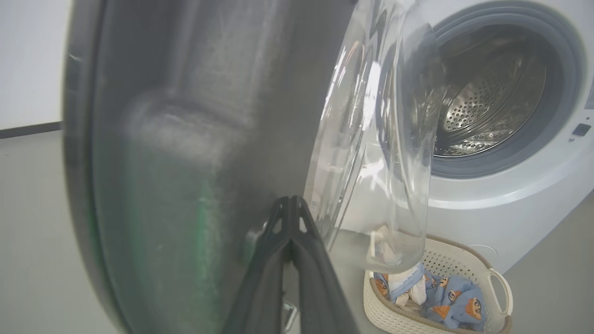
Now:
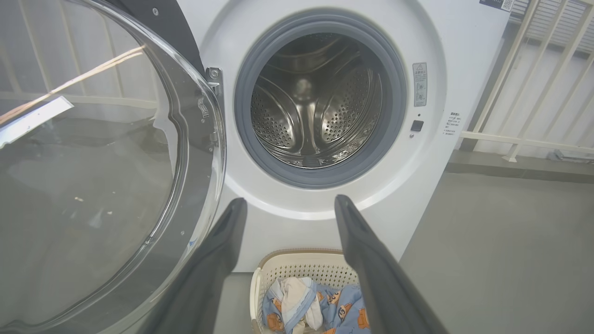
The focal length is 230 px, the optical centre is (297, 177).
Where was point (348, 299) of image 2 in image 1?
[458, 287]
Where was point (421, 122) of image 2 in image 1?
[588, 127]
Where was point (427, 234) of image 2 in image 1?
[545, 249]
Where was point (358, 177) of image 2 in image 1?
[493, 173]
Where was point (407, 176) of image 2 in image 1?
[554, 181]
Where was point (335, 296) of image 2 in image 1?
[443, 281]
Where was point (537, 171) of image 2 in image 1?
out of view
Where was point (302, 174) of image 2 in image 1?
[433, 161]
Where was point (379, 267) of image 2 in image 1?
on the gripper
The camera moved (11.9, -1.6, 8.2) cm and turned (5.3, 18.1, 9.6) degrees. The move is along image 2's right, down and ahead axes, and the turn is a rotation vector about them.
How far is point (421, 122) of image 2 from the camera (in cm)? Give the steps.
Match in image 1: (588, 127)
Lens distortion: too large to triangulate
Depth by eye ≈ 47.1 cm
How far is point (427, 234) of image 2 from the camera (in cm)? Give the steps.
Match in image 1: (545, 249)
Lens distortion: too large to triangulate
Depth by eye ≈ 89.4 cm
